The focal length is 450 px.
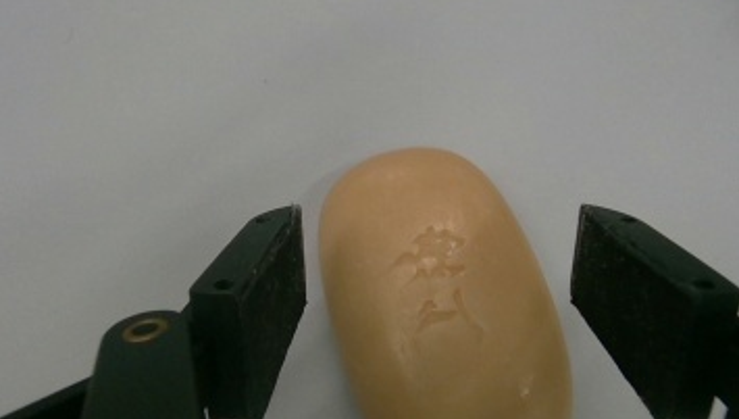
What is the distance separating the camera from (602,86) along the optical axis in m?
0.168

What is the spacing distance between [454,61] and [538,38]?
0.120 feet

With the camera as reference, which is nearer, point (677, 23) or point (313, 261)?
point (313, 261)

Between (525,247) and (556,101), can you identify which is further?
(556,101)

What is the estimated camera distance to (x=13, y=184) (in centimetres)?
15.4

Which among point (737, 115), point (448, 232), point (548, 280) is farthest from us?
point (737, 115)

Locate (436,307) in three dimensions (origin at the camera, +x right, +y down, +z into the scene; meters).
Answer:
(0.016, 0.024, 0.109)

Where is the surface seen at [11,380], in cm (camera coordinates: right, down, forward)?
(-9.9, 4.7, 12.9)

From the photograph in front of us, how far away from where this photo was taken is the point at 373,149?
0.517ft

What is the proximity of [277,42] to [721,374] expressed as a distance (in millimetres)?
169

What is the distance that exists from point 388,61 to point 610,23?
0.094m

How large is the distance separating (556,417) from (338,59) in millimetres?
139

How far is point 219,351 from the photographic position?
0.069m

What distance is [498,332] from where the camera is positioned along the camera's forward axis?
4.19 inches

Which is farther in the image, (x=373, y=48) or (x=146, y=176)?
(x=373, y=48)

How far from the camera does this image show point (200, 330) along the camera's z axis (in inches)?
2.73

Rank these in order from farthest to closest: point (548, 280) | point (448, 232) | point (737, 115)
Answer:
point (737, 115)
point (548, 280)
point (448, 232)

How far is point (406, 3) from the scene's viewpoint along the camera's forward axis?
0.610 ft

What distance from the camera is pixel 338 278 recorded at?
120mm

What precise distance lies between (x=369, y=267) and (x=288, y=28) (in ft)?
0.370

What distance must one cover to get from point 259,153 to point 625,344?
123mm

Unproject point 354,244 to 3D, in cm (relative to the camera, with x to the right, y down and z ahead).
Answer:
(-0.4, 0.9, 12.0)

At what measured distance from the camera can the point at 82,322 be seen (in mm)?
135
